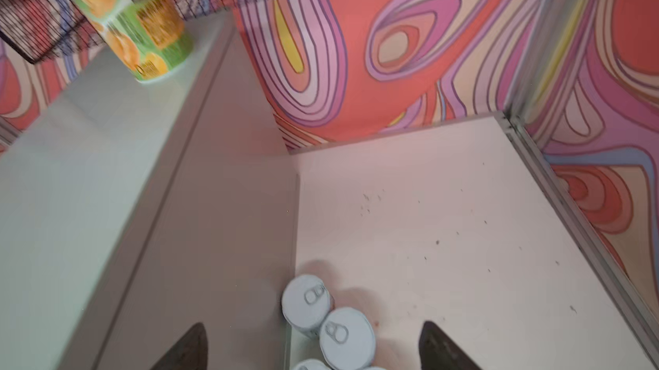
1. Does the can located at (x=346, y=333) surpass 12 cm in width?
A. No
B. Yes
A.
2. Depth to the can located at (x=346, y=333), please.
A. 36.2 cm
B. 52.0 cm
A.
